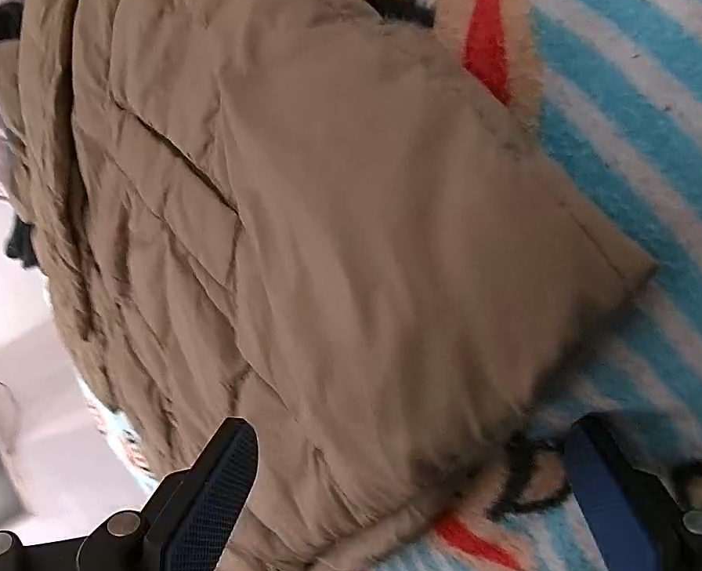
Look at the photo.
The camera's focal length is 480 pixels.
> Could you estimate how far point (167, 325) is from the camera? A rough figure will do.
roughly 23 cm
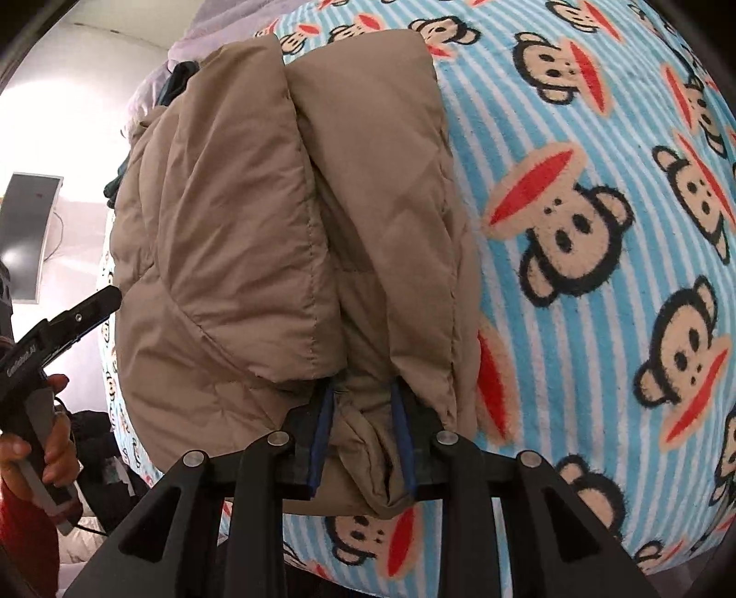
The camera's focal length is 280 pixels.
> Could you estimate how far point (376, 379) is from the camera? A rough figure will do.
roughly 11 cm
